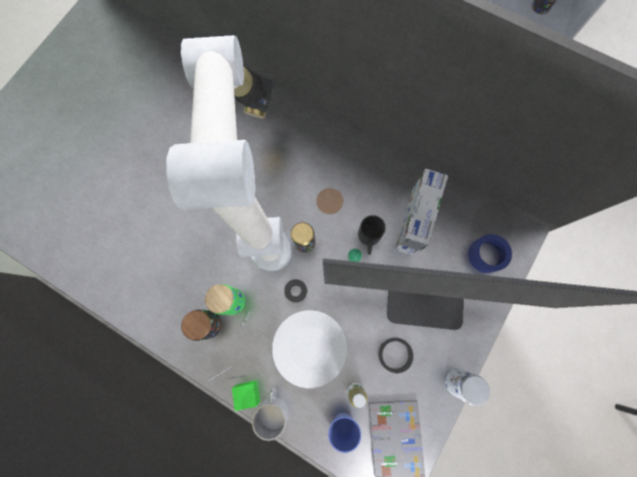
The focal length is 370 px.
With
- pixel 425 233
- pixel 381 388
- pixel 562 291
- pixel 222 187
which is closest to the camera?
pixel 222 187

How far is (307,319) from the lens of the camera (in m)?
1.092

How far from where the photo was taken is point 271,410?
104.9 cm

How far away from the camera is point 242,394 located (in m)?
1.005

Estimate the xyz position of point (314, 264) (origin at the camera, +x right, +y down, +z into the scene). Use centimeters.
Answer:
(-1.4, 8.0, 113.9)

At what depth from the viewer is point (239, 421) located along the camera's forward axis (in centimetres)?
166.6

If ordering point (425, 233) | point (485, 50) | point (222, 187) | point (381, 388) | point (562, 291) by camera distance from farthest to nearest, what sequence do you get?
point (381, 388) → point (425, 233) → point (485, 50) → point (562, 291) → point (222, 187)

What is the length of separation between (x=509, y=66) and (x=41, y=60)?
1501mm

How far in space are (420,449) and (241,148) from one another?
0.924 metres

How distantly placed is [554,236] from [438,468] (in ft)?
4.091

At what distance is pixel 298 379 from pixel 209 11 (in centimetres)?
110.4

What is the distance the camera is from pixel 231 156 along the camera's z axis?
1.721 feet

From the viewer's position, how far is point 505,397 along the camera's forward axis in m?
1.728

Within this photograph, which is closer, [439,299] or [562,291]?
[562,291]

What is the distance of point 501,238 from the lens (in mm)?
1094

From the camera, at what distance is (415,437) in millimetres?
1012

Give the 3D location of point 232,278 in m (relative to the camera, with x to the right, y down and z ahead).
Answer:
(-0.261, 0.122, 1.136)

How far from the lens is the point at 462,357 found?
1.071 meters

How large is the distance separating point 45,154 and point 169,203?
0.464 m

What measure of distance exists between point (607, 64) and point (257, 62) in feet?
3.118

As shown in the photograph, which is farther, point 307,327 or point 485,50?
point 307,327

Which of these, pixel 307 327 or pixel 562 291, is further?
pixel 307 327

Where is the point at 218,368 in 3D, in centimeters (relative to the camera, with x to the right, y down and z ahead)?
(-28.9, 37.5, 108.1)
